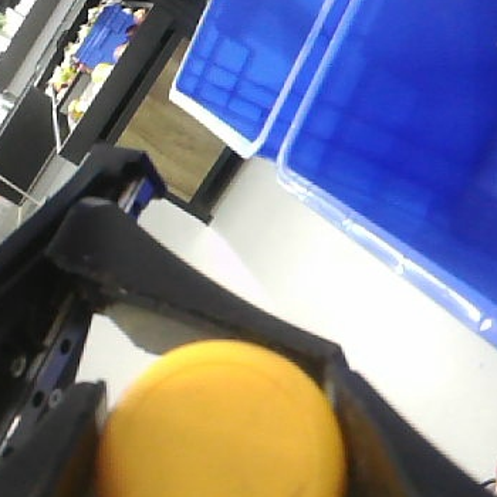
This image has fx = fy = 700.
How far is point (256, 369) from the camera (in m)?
0.11
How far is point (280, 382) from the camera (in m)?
0.11
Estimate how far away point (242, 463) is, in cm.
10.2
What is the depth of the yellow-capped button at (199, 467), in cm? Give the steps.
Real size ≈ 3.6 cm
Opposite edges: (98, 467), (344, 467)
Size in the image = 344 - 98 = 246 px
Distance from the camera = focal length × real size / size in the image = 700 × 3.6 / 246 = 10.2 cm
